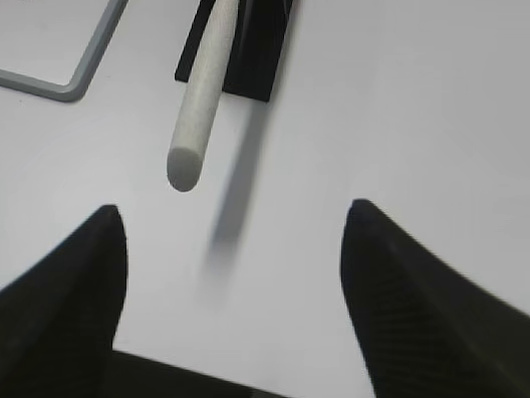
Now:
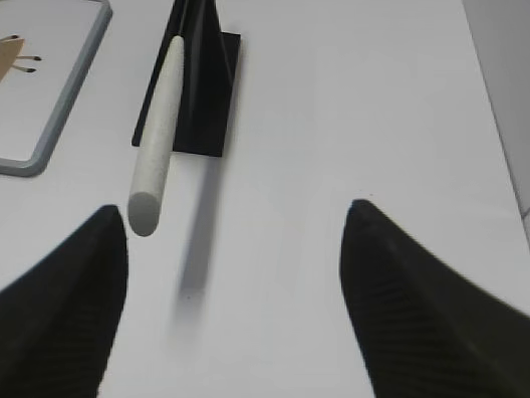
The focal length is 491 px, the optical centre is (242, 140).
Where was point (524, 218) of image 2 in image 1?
out of view
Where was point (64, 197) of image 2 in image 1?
[102, 128]
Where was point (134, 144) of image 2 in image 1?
[177, 78]
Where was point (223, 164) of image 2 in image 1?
[269, 109]
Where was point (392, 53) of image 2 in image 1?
out of view
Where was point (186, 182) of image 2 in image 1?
[228, 124]
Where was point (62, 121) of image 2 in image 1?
[103, 43]
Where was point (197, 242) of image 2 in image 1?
[234, 191]
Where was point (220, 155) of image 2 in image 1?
[267, 99]
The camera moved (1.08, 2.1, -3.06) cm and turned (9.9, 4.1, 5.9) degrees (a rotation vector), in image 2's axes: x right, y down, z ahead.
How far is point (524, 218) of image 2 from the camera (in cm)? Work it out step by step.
Match in image 1: out of view, so can't triangulate
Depth by eye ≈ 41.1 cm
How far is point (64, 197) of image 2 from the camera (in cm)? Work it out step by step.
Match in image 1: (102, 128)
Lens distortion: small
Corrected for the turn = (102, 128) rotated by (-9.9, -4.1, -5.9) degrees = (65, 231)
Disparity in y = 231 - 197 = 34 px
Pixels from centre = 231 - 140 = 91 px
Depth = (focal length * move down - pixels from centre * move ahead) / disparity = (491 * 2.1 - 91 * (-3.06)) / 34 = (1031.1 - (-278.46)) / 34 = 1309.56 / 34 = 38.5 cm
